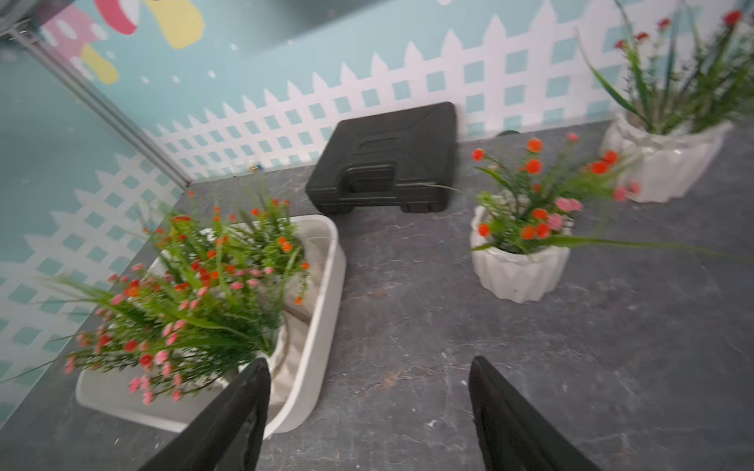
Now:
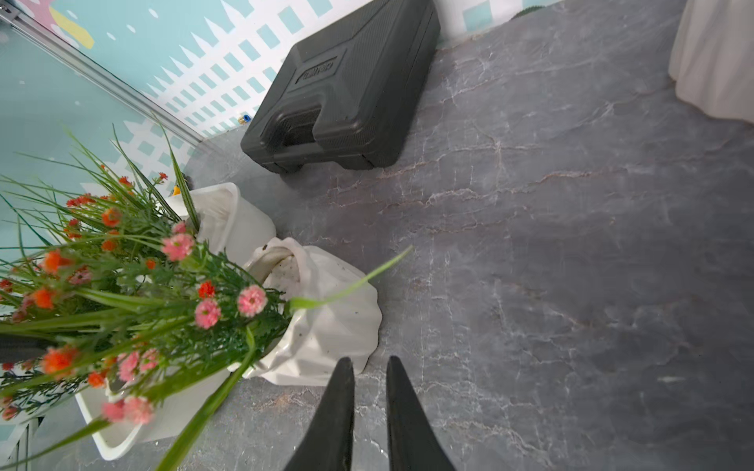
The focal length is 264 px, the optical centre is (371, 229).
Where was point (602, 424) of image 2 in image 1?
[612, 333]
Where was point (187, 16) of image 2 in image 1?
[247, 83]
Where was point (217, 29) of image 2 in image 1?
[270, 97]
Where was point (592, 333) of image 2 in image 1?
[596, 293]
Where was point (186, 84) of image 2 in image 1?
[206, 130]
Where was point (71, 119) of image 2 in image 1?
[60, 143]
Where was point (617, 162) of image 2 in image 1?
[584, 214]
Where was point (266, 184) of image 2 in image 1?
hidden
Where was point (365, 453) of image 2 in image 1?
hidden
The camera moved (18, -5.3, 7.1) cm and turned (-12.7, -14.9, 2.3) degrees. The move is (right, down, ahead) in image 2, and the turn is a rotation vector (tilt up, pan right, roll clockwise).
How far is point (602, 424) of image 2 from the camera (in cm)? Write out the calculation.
Match in image 1: (612, 333)
Lens distortion: small, but non-square pixels can throw off triangulation
Depth by eye ≈ 12.2 cm
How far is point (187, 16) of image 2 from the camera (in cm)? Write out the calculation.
Match in image 1: (247, 83)
Lens distortion: small, but non-square pixels can throw off triangulation
Depth by eye ≈ 44.2 cm
